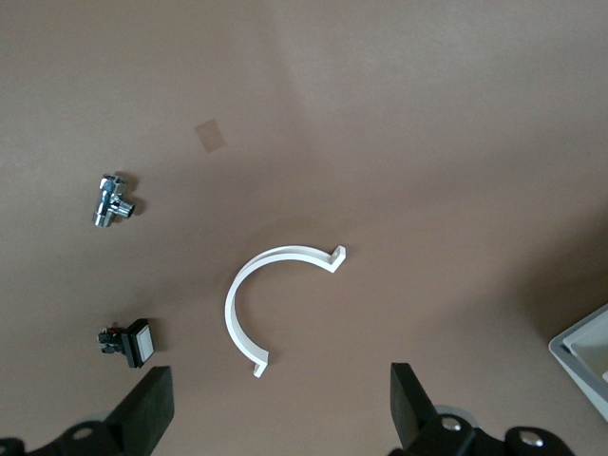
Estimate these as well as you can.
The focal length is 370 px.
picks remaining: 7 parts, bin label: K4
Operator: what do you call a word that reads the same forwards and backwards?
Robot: It's called a palindrome, like "level".
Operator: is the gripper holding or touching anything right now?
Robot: No, the gripper fingers are open and nothing is between them.
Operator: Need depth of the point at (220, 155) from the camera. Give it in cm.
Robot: About 39.4 cm
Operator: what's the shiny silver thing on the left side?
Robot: It's a small chrome-look metal fitting with a short cylindrical branch off its side, like a tee connector.
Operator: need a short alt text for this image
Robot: A few small parts spread out on a plain brown surface, seen from above between two black gripper fingers.
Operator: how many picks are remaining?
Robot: 7 parts
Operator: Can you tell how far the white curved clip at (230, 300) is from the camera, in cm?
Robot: About 42.6 cm
